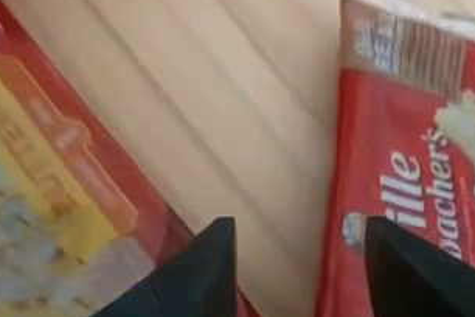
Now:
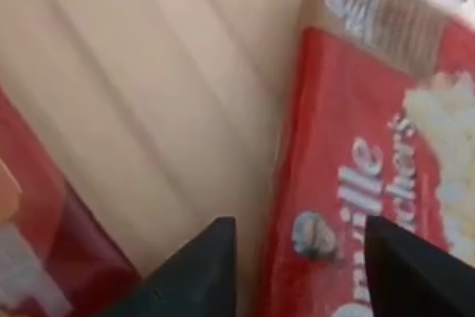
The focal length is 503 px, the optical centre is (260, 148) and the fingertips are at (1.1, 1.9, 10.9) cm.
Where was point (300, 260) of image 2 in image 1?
[351, 253]
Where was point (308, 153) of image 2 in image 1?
[351, 167]
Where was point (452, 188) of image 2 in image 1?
out of view
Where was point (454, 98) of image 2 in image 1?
out of view
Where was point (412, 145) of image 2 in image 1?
[447, 153]
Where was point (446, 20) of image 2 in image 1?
[468, 46]
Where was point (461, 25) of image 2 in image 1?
out of view
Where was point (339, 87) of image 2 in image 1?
[374, 113]
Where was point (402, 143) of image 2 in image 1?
[438, 152]
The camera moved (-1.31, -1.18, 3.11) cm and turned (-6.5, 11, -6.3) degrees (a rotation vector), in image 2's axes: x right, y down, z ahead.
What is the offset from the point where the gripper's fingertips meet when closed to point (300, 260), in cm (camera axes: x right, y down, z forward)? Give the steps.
In image 1: (351, 253)
Lens distortion: small
Without the rotation = (351, 253) rotated by (6.5, -11, 6.3) degrees = (244, 197)
Parallax in y = 197 - 260 = -63 px
Pixels from centre = 197 - 148 = 49 px
Depth = (focal length * move down - pixels from centre * move ahead) / parallax = (503 * (-1.18) - 49 * 3.11) / (-63) = (-593.54 - 152.39) / (-63) = -745.93 / (-63) = 11.8 cm
Right of the camera = (x - centre x) * depth / focal length = (300 - 260) * 11.8 / 503 = 0.9 cm
Down from the camera = (y - centre y) * depth / focal length = (260 - 148) * 11.8 / 503 = 2.6 cm
From the fingertips = (right, down, depth) - fingertips = (0.9, 2.6, 11.8) - (1.1, 1.9, 10.9) = (-0.2, 0.7, 0.9) cm
Between the fingers? maybe
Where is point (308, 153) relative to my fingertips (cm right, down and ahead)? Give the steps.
In image 1: (351, 167)
Lens distortion: small
Without the rotation = (351, 167) rotated by (6.5, -11, 6.3) degrees = (254, 114)
Parallax in x = 254 - 308 = -54 px
Pixels from centre = 254 - 260 = -6 px
Depth = (focal length * move right - pixels from centre * move ahead) / parallax = (503 * (-1.31) - (-6) * 3.11) / (-54) = (-658.93 - (-18.66)) / (-54) = -640.27 / (-54) = 11.9 cm
Right of the camera = (x - centre x) * depth / focal length = (308 - 260) * 11.9 / 503 = 1.1 cm
Down from the camera = (y - centre y) * depth / focal length = (153 - 148) * 11.9 / 503 = 0.1 cm
From the fingertips = (right, down, depth) - fingertips = (1.1, 0.1, 11.9) - (1.1, 1.9, 10.9) = (0.0, -1.8, 1.0) cm
Between the fingers? no
